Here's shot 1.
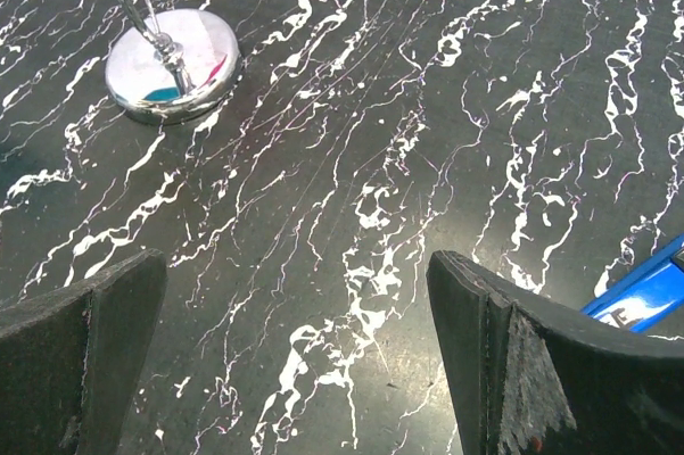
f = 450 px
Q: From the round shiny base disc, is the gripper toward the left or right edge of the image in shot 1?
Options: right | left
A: right
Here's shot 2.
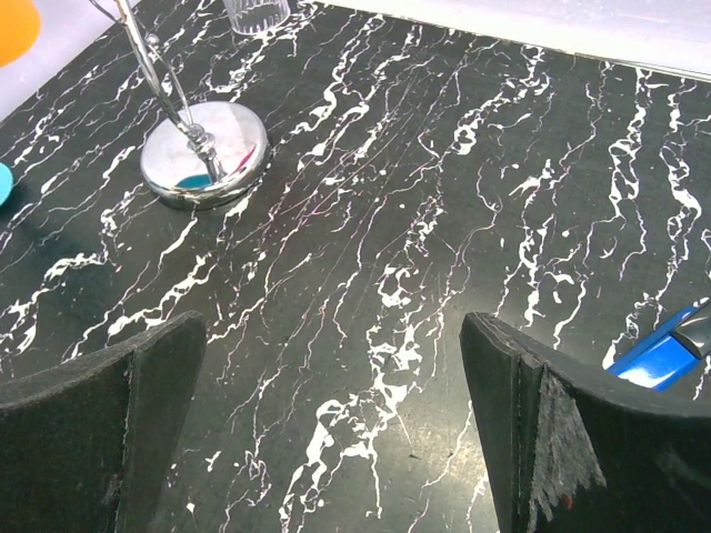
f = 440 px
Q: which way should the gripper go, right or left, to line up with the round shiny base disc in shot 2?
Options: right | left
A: left
